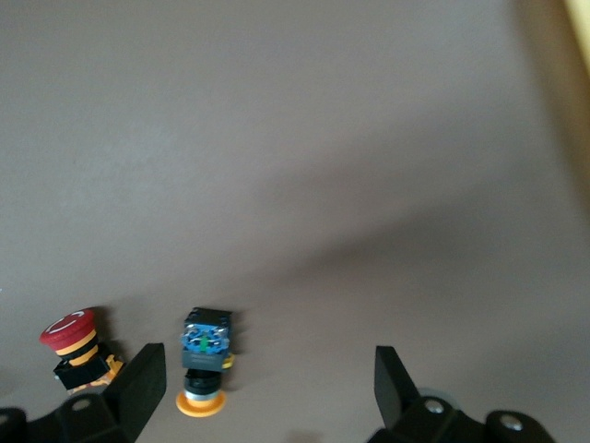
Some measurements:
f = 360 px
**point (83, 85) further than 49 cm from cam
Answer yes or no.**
No.

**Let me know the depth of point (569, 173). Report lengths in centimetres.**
About 27.8 cm.

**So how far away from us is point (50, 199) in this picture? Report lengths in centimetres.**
About 27.9 cm.

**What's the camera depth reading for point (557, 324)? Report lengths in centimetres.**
About 30.1 cm.

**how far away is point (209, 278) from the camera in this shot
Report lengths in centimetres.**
About 29.2 cm.

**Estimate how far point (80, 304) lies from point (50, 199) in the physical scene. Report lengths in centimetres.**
About 8.9 cm.

